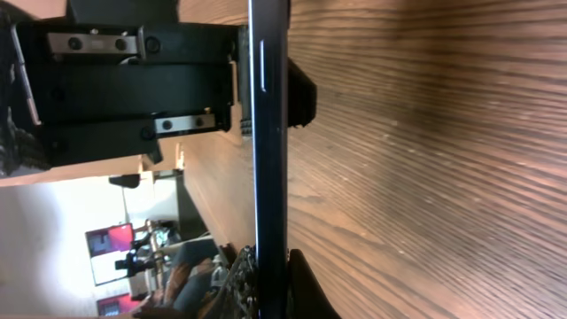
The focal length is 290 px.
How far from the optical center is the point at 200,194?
68.8 centimetres

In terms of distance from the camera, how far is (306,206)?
277 mm

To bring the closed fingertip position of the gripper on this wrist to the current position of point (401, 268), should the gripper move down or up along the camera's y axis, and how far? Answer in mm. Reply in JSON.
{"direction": "down", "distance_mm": 36}

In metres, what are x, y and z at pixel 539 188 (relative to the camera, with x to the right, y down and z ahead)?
(0.106, 0.012, 0.117)

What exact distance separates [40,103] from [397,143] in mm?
190

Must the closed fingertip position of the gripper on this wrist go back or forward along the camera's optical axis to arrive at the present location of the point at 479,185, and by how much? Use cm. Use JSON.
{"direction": "forward", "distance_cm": 4.2}

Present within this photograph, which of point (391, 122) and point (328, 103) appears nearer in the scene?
point (391, 122)

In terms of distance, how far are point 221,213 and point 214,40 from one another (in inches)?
16.79

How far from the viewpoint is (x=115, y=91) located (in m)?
0.148

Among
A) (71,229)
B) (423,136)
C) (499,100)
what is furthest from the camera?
(71,229)

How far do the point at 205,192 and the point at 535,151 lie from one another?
1.922 ft

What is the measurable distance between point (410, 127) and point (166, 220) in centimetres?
369.5

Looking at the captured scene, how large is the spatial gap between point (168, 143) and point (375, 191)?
0.683m

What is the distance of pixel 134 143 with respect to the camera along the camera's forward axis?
0.154m

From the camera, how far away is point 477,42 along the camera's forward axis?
131 mm

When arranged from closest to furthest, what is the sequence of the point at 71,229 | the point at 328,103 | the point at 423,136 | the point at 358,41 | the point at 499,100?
the point at 499,100 → the point at 423,136 → the point at 358,41 → the point at 328,103 → the point at 71,229

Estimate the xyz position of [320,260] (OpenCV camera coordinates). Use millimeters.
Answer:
(36, 94, 265)

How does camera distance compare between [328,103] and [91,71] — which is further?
[328,103]

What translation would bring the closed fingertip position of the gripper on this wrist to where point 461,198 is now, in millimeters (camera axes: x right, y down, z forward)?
(92, -14, 51)

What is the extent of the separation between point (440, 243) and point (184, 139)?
718 mm

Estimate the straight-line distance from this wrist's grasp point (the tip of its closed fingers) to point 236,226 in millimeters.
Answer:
396

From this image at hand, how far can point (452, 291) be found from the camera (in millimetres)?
155

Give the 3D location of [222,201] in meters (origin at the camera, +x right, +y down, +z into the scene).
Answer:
(-0.107, 0.079, 0.528)

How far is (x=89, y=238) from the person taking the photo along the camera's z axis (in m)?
2.782

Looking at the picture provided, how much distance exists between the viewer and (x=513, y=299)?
0.130m

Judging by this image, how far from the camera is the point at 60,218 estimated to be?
10.017 feet

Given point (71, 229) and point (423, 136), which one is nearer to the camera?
point (423, 136)
